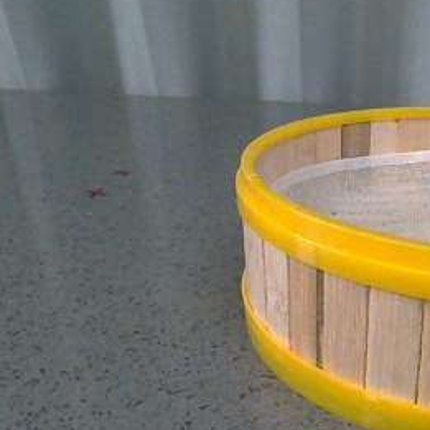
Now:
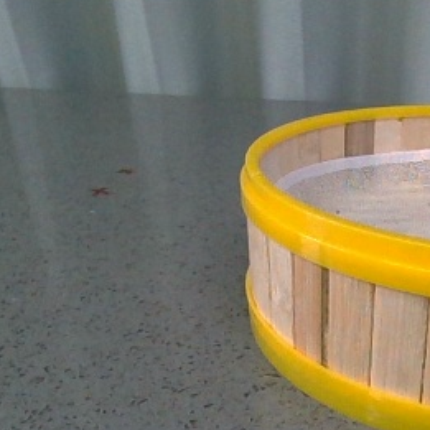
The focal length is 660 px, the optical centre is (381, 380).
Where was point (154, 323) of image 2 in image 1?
[150, 325]
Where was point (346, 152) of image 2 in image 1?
[342, 153]
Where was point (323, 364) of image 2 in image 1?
[319, 366]
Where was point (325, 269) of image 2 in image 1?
[320, 271]
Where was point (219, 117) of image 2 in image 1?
[217, 119]
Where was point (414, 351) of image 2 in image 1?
[409, 353]
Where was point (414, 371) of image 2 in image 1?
[409, 373]
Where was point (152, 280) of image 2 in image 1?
[148, 282]
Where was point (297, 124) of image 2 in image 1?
[293, 126]
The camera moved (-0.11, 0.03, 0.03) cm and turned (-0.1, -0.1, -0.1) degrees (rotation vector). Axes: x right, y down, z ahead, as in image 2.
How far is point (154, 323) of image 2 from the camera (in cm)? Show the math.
Match in image 1: (150, 325)
Lens distortion: small
Without the rotation = (150, 325) rotated by (0.1, 0.1, 0.1) degrees = (151, 323)
Disparity in x = 151 - 154 = -3 px, too small to triangulate
Depth by eye ≈ 27.4 cm
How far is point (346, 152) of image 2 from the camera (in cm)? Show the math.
Match in image 1: (342, 153)
Lens distortion: small
Without the rotation = (342, 153) rotated by (0.1, 0.1, 0.1) degrees = (344, 152)
Disparity in x = 344 - 346 = -2 px, too small to triangulate
Depth by eye ≈ 34.0 cm
